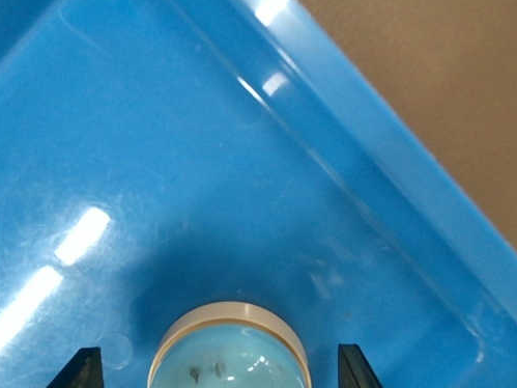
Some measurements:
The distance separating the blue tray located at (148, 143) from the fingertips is 3.5 inches.
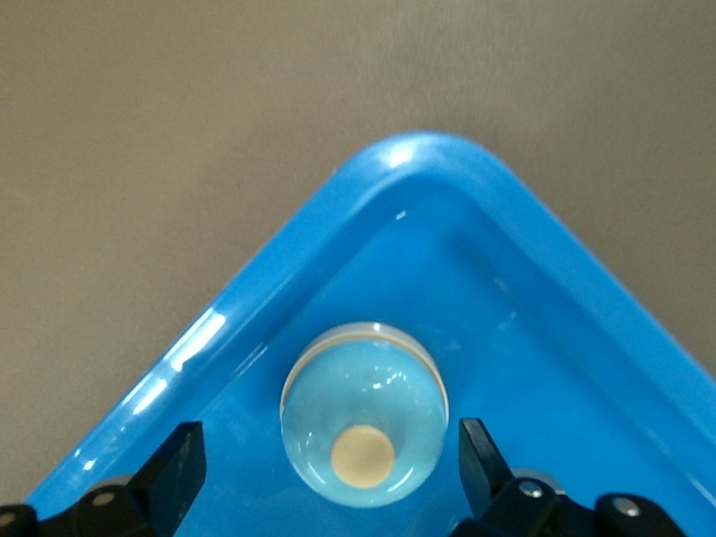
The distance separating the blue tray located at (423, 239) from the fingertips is 3.1 inches.
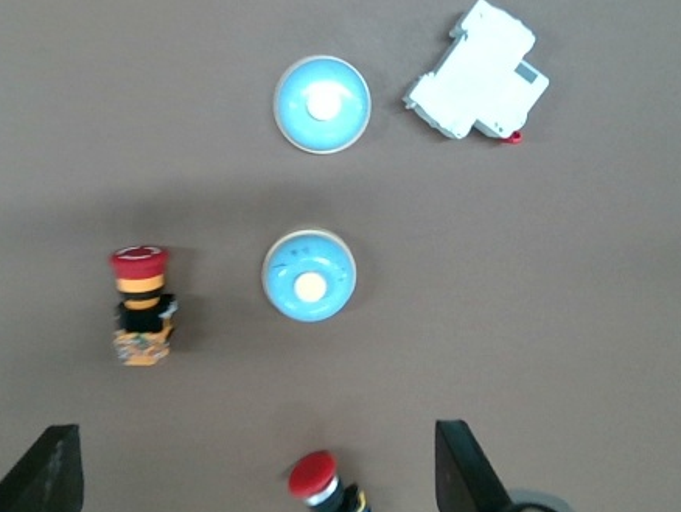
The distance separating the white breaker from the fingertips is 11.0 inches.
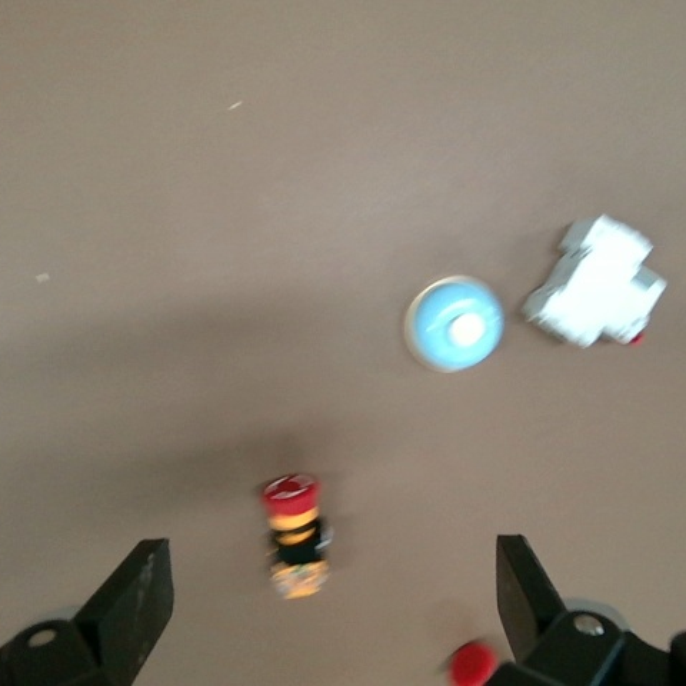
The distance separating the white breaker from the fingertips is 10.7 inches.
